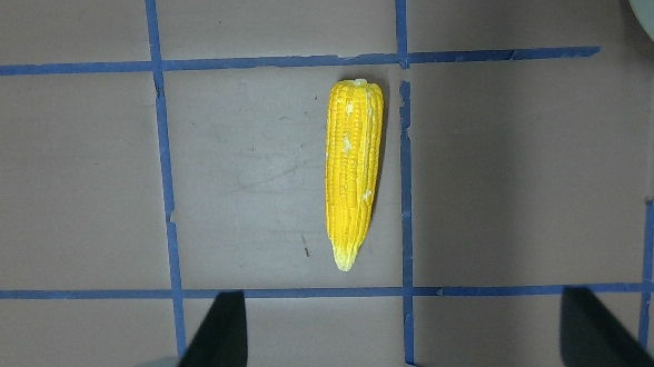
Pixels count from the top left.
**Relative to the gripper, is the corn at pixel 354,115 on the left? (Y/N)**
Y

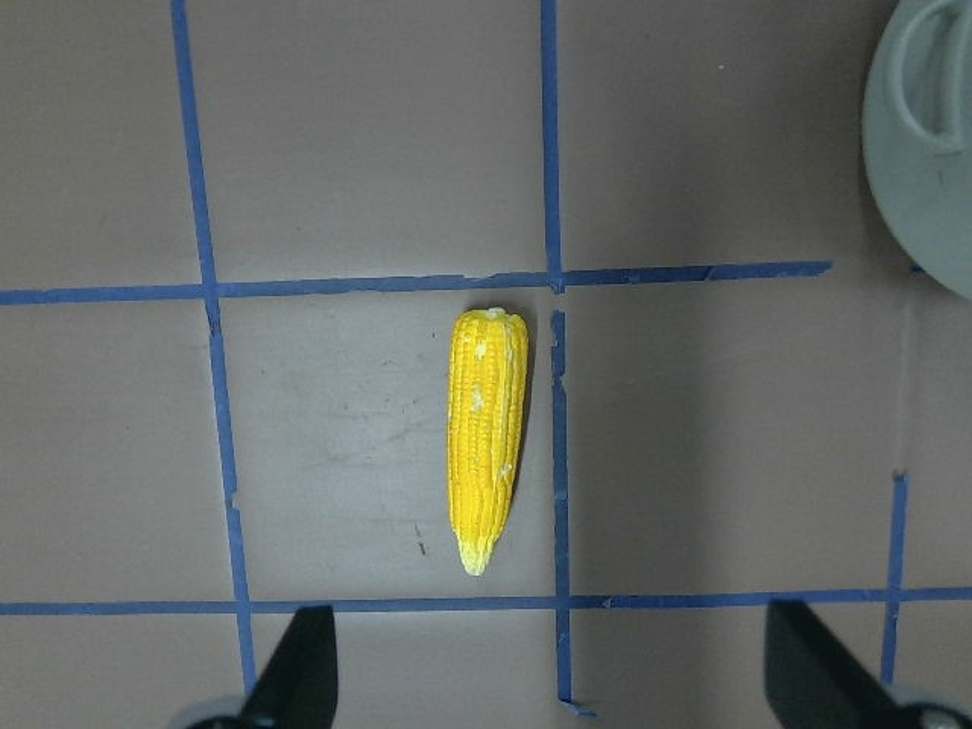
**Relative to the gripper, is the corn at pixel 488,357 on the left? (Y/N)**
Y

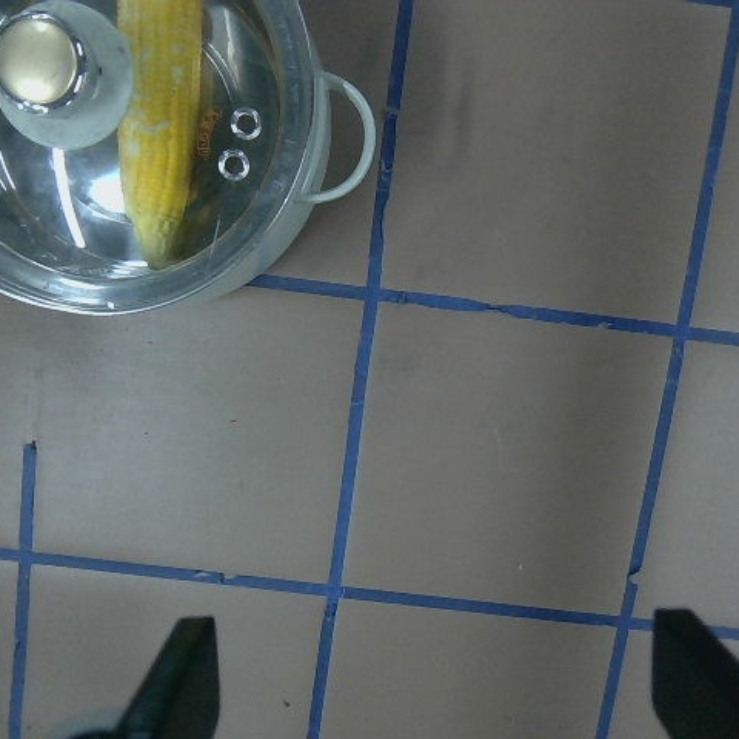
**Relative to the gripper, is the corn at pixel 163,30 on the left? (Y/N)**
Y

